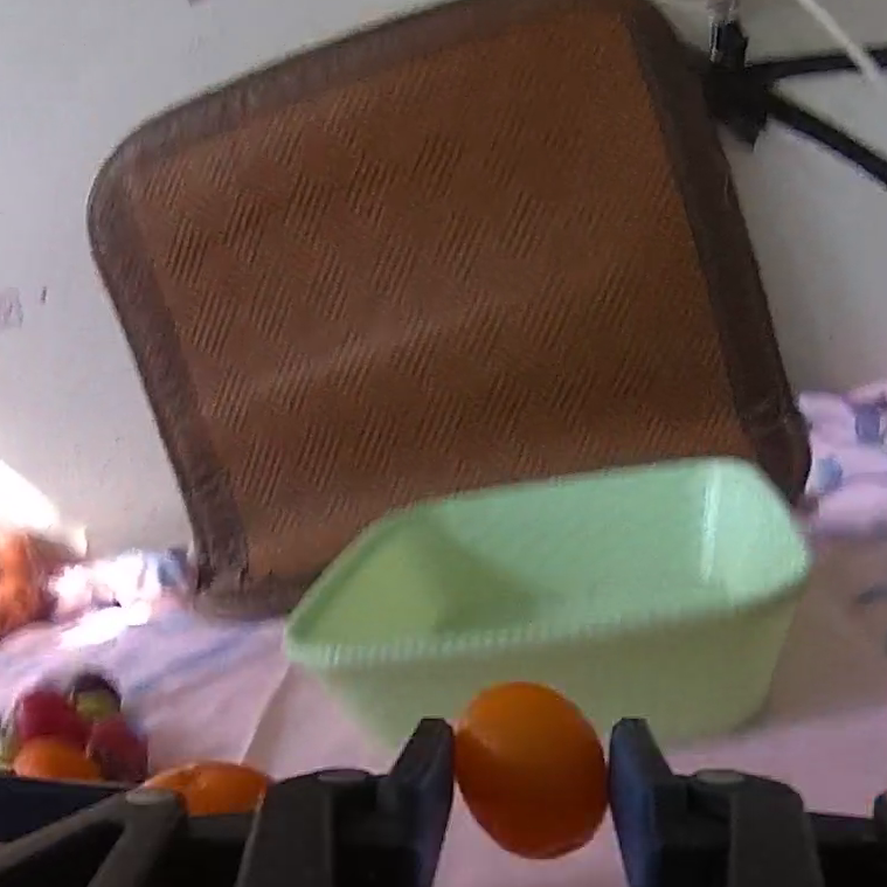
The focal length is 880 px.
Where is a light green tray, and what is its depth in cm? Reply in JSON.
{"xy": [524, 582], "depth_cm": 40.8}
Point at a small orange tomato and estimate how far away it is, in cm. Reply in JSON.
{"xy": [531, 762], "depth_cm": 13.6}
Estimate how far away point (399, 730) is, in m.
0.274
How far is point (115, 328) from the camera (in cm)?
52.2
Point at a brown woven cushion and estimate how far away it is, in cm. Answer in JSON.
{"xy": [445, 250], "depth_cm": 49.1}
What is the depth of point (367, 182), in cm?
47.8
